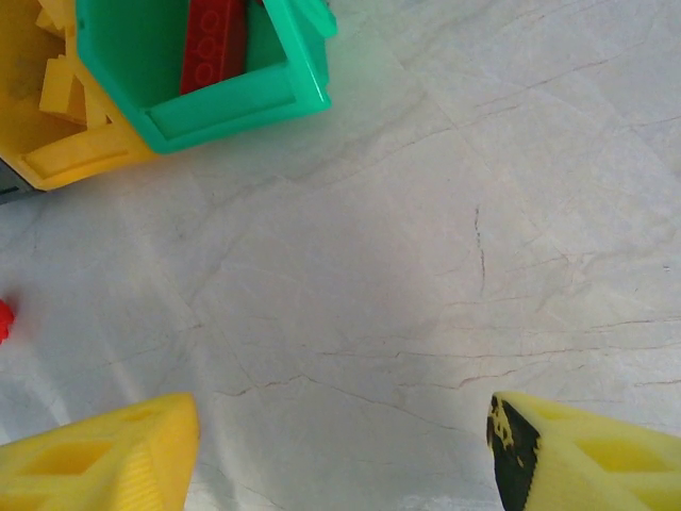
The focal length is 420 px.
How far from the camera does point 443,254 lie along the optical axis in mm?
216

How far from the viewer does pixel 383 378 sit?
228mm

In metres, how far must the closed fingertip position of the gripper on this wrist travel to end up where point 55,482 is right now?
0.054

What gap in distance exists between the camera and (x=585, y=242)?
189 millimetres

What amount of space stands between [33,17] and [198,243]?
218 millimetres

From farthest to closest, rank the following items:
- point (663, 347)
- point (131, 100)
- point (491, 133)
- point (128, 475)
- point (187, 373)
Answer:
point (187, 373) → point (131, 100) → point (491, 133) → point (663, 347) → point (128, 475)

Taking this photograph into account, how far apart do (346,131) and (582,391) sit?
0.585ft

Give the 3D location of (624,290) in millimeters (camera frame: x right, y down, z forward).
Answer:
(127, 15, 183)

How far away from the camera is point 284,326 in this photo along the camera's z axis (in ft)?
0.834

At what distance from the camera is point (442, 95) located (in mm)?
219

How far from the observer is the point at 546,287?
0.196 metres

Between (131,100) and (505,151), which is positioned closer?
(505,151)

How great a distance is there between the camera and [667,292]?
17.6 centimetres

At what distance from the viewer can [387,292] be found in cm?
22.8

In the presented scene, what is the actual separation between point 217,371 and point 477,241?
0.599 ft

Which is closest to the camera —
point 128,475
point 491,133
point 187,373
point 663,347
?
point 128,475

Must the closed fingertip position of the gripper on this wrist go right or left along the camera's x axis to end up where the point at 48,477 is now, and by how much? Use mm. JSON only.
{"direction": "left", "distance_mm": 43}

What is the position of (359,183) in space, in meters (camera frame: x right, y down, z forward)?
(0.013, -0.041, 0.237)

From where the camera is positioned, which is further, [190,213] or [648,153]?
[190,213]

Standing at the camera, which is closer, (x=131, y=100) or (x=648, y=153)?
(x=648, y=153)

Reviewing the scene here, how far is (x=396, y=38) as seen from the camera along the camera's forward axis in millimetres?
230

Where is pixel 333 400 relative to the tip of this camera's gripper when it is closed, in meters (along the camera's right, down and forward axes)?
(-0.003, 0.047, 0.147)

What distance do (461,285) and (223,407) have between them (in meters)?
0.171

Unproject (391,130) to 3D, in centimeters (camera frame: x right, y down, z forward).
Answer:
(3.1, -7.0, 23.0)

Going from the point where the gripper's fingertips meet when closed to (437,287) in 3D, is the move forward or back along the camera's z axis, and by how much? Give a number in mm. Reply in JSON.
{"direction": "forward", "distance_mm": 124}

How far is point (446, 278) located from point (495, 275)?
2.4cm

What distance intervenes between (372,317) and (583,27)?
173 mm
